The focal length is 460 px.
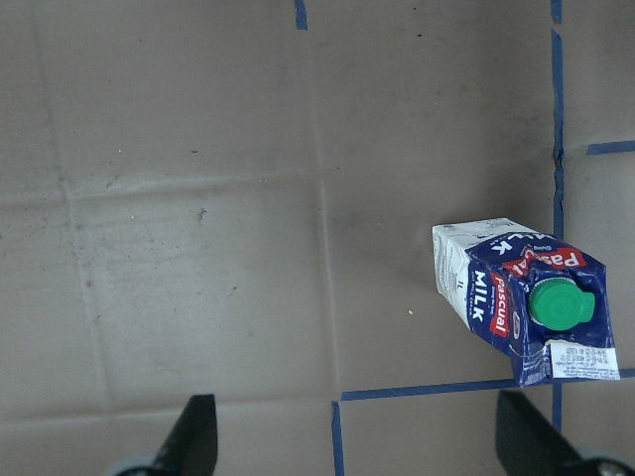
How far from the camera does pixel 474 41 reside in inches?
16.87

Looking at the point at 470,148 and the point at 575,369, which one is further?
the point at 470,148

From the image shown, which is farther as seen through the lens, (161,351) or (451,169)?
(161,351)

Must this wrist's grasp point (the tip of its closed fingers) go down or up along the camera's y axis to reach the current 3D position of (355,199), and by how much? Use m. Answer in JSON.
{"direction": "up", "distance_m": 0.097}

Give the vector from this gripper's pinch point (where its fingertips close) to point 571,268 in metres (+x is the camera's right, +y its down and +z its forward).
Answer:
(0.145, -0.040, 0.126)

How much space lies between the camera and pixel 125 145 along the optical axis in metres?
0.446

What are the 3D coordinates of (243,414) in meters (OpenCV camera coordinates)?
(-0.081, 0.188, 0.497)

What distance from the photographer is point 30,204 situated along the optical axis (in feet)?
1.498

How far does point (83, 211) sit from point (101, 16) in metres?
0.185

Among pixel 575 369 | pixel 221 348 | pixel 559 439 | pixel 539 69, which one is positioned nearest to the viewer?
pixel 559 439

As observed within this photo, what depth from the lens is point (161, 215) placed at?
0.459 metres

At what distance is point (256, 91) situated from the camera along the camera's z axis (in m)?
0.437

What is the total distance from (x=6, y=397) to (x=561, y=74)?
0.656 meters

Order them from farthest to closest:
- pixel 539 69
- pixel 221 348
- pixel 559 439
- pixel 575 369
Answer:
pixel 221 348 → pixel 539 69 → pixel 575 369 → pixel 559 439

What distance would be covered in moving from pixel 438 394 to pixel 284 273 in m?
0.210

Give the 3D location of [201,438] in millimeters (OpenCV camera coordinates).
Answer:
(-33, 56, 129)

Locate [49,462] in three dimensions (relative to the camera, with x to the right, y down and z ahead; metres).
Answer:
(-0.299, 0.248, 0.508)

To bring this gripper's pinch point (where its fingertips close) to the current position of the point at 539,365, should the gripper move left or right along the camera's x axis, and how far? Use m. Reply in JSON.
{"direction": "right", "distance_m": 0.126}

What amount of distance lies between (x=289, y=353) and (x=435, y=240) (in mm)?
190

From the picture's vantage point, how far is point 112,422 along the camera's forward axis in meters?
0.499

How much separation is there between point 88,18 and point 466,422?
0.555 m

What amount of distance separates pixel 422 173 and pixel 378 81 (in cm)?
9.6

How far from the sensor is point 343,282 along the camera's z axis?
1.543ft

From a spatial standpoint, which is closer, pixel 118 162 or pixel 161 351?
pixel 118 162

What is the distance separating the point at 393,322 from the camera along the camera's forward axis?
0.478m

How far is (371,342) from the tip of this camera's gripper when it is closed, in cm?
32.8

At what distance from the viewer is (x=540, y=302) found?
0.279 metres
